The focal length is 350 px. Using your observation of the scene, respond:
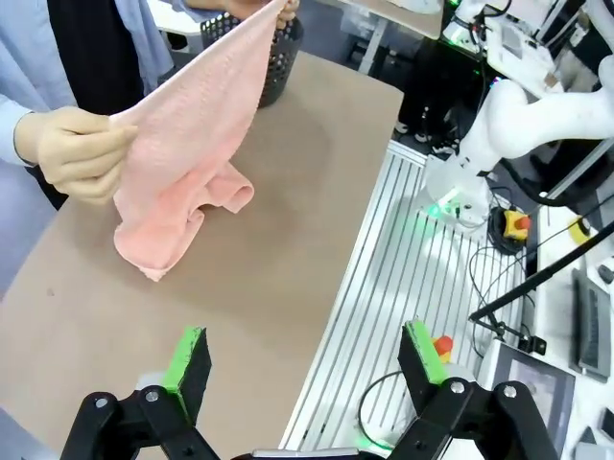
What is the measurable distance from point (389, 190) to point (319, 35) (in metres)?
2.300

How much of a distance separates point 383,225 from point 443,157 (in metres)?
1.489

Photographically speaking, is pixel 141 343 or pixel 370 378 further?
pixel 370 378

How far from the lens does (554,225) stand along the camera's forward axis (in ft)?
3.263

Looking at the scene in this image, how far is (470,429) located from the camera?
9.7cm

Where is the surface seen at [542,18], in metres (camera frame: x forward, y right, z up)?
(1.831, 1.813, 1.664)

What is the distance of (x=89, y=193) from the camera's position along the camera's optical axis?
0.316 m

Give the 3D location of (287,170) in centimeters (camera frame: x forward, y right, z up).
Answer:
(75.0, -4.1, 14.3)

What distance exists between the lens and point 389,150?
3.438ft

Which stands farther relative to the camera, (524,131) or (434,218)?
(434,218)

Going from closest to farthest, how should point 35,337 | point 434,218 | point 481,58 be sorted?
point 35,337, point 434,218, point 481,58

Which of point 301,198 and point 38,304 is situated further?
point 301,198

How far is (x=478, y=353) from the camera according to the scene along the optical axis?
793 millimetres

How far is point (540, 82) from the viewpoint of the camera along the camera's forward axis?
1.567m

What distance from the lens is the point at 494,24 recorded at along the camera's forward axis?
6.044 ft

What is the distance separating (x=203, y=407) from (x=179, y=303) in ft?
0.608

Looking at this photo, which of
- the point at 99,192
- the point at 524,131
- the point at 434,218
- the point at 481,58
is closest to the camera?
the point at 99,192

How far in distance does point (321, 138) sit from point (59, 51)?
618 millimetres

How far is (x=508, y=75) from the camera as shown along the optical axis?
1.491m

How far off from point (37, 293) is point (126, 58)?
0.522 meters

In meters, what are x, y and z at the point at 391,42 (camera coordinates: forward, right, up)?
(2.123, 0.600, 1.350)

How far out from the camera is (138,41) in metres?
0.615

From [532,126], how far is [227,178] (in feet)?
2.195
